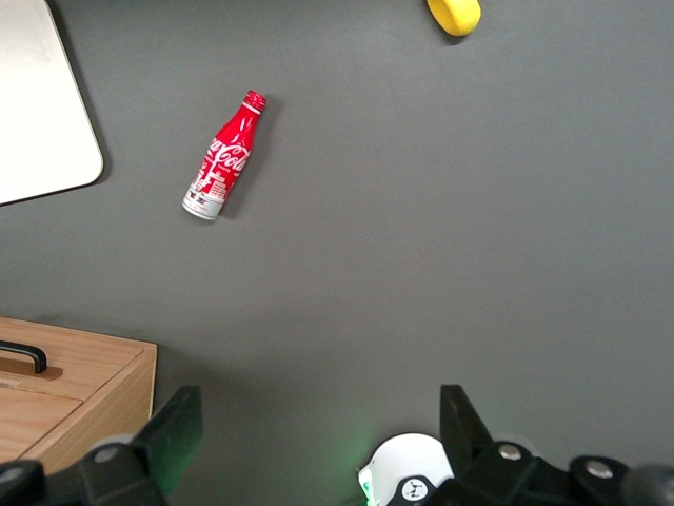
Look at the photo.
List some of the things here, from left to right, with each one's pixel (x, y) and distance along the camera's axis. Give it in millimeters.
silver laptop: [48, 143]; 593 mm
wooden drawer box: [93, 387]; 544 mm
red coca-cola bottle: [226, 155]; 553 mm

